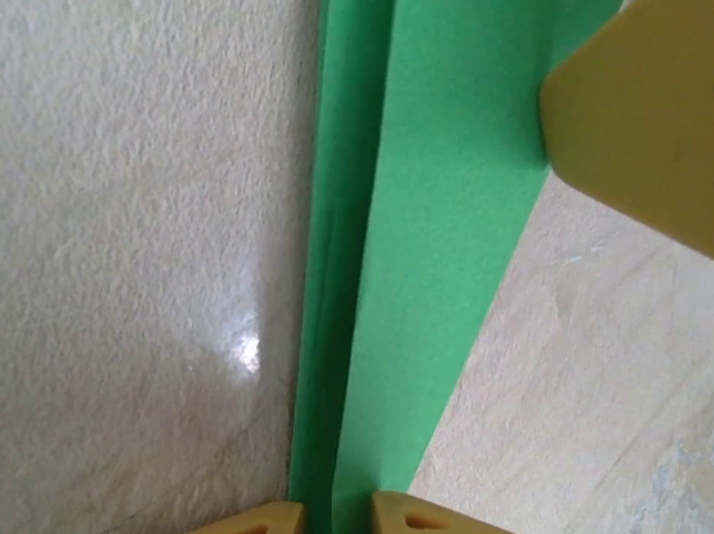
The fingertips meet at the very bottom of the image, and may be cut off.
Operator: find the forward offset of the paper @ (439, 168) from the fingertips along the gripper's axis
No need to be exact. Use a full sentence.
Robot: The fingertips would come level with the paper @ (439, 168) after a forward move of 0.02 meters.
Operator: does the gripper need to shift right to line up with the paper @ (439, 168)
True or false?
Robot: true
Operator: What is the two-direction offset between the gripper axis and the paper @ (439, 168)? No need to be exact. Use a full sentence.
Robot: To center the paper @ (439, 168) on the tool axis, the gripper moves 0.02 meters right and 0.05 meters up.
